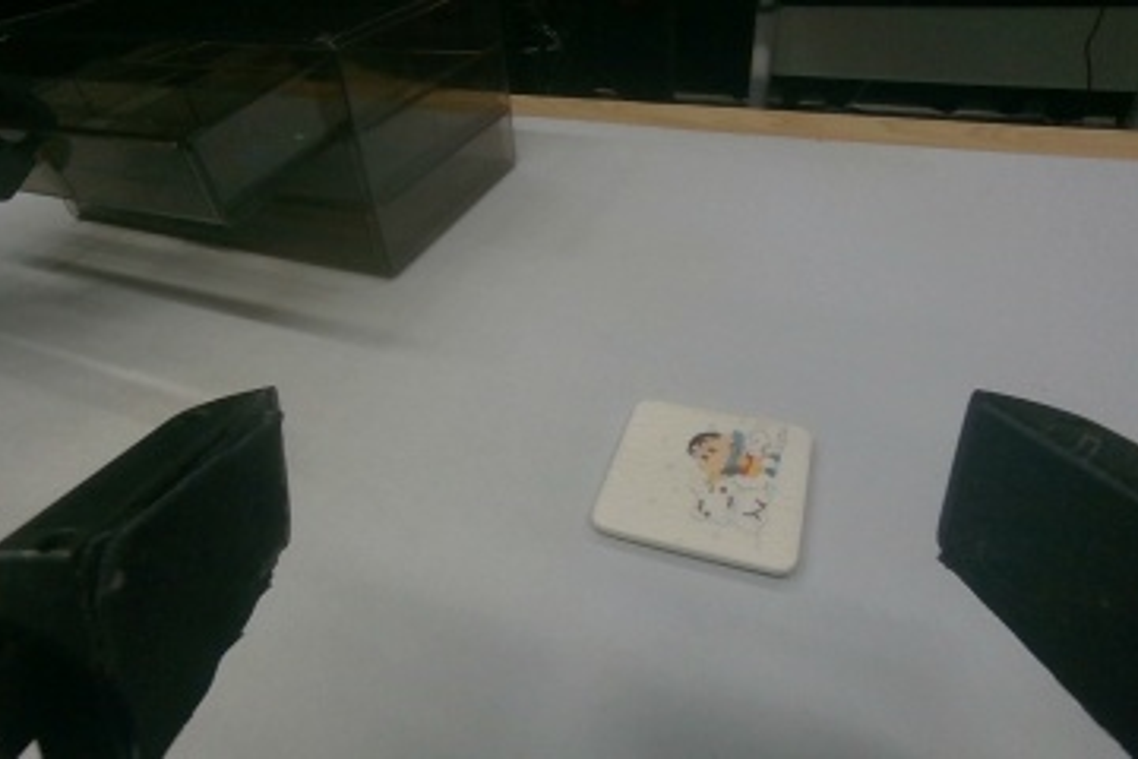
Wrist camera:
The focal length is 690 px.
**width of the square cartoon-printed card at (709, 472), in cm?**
roughly 5.7 cm

